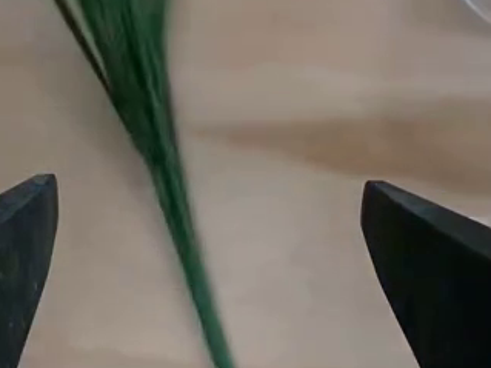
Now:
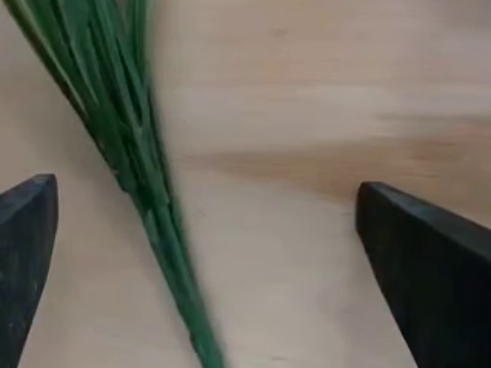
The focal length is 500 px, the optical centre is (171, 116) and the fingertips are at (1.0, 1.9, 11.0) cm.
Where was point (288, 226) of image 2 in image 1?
[280, 190]
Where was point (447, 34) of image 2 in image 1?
[410, 31]
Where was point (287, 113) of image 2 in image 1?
[281, 93]
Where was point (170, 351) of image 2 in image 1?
[169, 302]
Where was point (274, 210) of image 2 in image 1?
[268, 175]
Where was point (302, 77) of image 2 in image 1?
[294, 64]
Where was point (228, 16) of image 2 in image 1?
[235, 8]
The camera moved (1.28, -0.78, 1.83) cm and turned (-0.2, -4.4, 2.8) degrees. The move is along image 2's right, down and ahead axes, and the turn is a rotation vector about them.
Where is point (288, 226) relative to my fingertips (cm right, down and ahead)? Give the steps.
In image 1: (280, 190)
Lens distortion: small
Without the rotation = (280, 190) rotated by (0.2, 4.4, -2.8) degrees = (324, 183)
Shift in y = 183 - 226 = -43 px
Pixels from centre = 183 - 116 = 67 px
Depth = (focal length * move down - pixels from centre * move ahead) / shift = (500 * (-0.78) - 67 * 1.83) / (-43) = (-390 - 122.61) / (-43) = -512.61 / (-43) = 11.9 cm
Right of the camera = (x - centre x) * depth / focal length = (288 - 171) * 11.9 / 500 = 2.8 cm
Down from the camera = (y - centre y) * depth / focal length = (226 - 116) * 11.9 / 500 = 2.6 cm
Offset = (right, down, depth) - fingertips = (2.8, 2.6, 11.9) - (1.0, 1.9, 11.0) = (1.8, 0.7, 0.9) cm
Between the fingers? maybe
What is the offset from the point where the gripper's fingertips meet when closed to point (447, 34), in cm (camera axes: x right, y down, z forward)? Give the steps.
In image 1: (410, 31)
Lens distortion: small, but there's too little parallax to triangulate reliably
Depth by eye ≈ 10.0 cm
Right of the camera = (x - centre x) * depth / focal length = (447 - 171) * 10.0 / 500 = 5.5 cm
Down from the camera = (y - centre y) * depth / focal length = (34 - 116) * 10.0 / 500 = -1.6 cm
Offset = (right, down, depth) - fingertips = (5.5, -1.6, 10.0) - (1.0, 1.9, 11.0) = (4.5, -3.5, -1.0) cm
Between the fingers? no
